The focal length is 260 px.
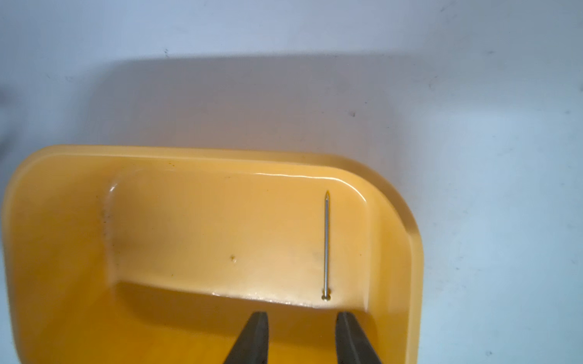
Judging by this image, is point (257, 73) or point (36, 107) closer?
point (257, 73)

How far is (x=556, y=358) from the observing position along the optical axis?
0.177 meters

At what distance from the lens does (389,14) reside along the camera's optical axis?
6.66 inches

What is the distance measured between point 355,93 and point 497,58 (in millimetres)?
91

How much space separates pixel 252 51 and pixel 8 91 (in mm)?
217

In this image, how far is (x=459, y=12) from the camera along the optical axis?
16.1 centimetres

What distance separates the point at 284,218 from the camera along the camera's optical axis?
0.195 metres

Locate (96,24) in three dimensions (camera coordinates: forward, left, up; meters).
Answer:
(0.207, 0.152, 0.115)

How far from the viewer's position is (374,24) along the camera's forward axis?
6.75 inches

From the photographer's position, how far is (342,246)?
0.190 metres

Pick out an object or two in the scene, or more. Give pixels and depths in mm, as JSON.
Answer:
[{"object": "single nail", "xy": [325, 244], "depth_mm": 191}]

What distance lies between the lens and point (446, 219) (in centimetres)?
17.8

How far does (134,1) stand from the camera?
19.9 centimetres

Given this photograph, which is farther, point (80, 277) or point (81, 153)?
point (80, 277)

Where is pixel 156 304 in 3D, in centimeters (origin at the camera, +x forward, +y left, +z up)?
(22.6, 11.4, -9.7)

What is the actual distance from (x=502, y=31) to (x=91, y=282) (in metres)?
0.335

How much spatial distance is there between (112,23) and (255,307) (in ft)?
0.772

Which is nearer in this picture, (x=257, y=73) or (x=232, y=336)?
(x=257, y=73)
